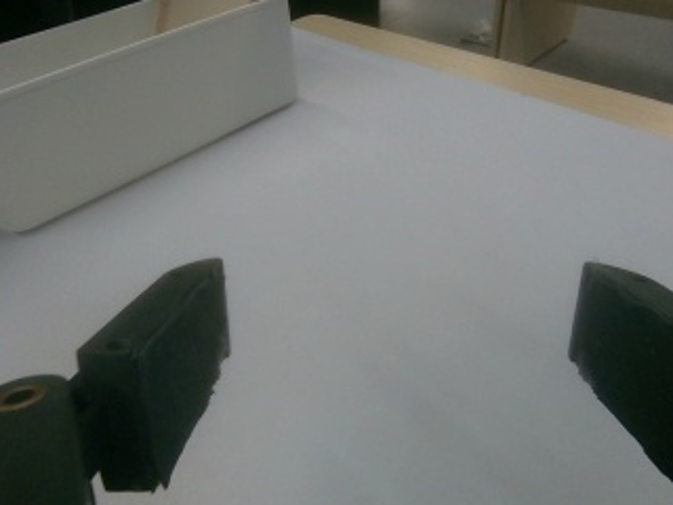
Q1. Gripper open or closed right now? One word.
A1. Open

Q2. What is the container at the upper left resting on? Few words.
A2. The white tabletop surface

Q3. For this image, determine the depth of the bin at column 120, row 116. [cm] Reply in plain English.
A3. I'd estimate 32.7 cm.

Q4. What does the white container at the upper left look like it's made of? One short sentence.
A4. It looks like it's made of plastic.

